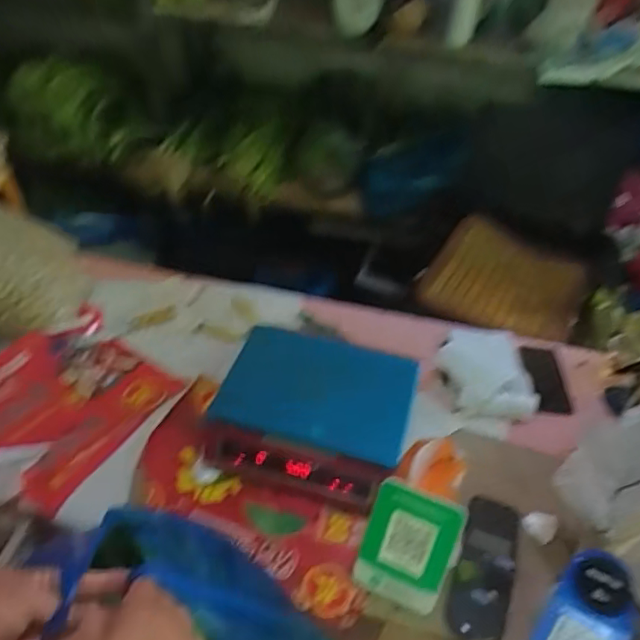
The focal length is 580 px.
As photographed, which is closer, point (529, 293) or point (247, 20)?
point (247, 20)

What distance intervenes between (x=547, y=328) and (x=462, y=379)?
62.6cm

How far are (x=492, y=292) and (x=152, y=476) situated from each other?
113.0 centimetres

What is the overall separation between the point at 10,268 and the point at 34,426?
30.9cm

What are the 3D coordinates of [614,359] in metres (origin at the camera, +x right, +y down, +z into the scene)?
(0.560, 0.076, 1.099)

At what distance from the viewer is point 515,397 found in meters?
1.01

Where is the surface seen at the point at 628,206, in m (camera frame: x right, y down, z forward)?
(1.001, -0.369, 1.874)

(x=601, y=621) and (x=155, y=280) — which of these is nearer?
(x=601, y=621)

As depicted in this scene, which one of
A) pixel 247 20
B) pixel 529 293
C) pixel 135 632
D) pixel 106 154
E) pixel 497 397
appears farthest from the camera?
pixel 106 154

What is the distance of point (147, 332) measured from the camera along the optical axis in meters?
1.12

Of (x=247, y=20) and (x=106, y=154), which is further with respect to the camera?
(x=106, y=154)

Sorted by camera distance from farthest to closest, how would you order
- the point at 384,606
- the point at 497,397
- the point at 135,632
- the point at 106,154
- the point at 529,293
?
the point at 106,154
the point at 529,293
the point at 497,397
the point at 384,606
the point at 135,632

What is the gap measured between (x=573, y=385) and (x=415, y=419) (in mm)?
339

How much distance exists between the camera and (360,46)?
150.6cm

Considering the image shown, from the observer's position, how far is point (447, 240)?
6.135 feet

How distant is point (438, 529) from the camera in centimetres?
74.2

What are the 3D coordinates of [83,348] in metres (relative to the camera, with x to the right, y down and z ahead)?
(-0.440, 0.053, 1.073)

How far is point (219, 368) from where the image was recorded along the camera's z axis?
1.13m

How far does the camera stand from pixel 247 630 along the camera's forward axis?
0.57m

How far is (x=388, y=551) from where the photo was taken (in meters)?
0.76

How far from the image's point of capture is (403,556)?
2.483 ft

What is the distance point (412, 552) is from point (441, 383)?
1.255 ft

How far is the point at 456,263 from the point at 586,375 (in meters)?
0.69
